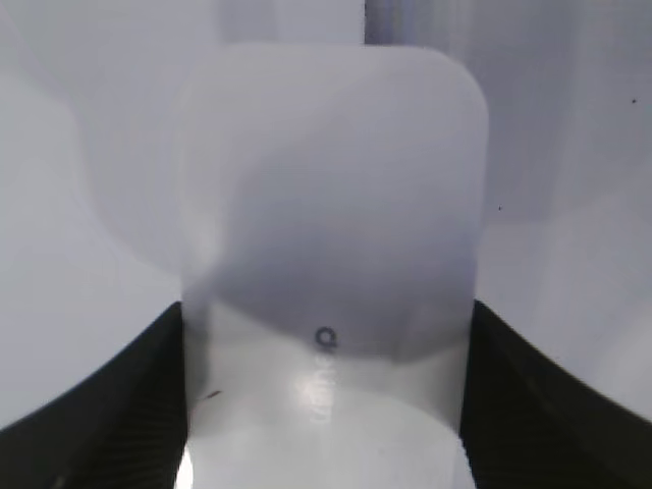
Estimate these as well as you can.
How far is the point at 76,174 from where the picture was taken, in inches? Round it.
About 8 inches
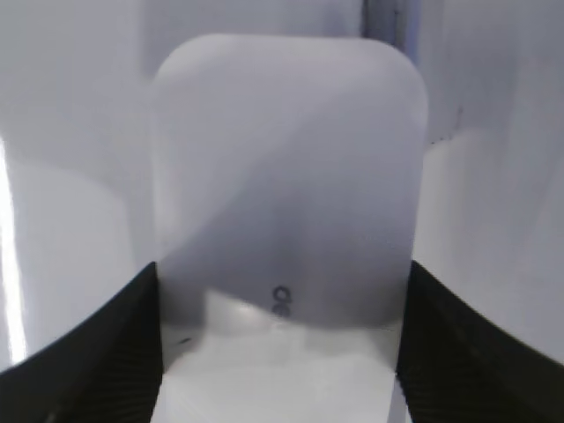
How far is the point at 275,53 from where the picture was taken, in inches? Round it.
About 4 inches
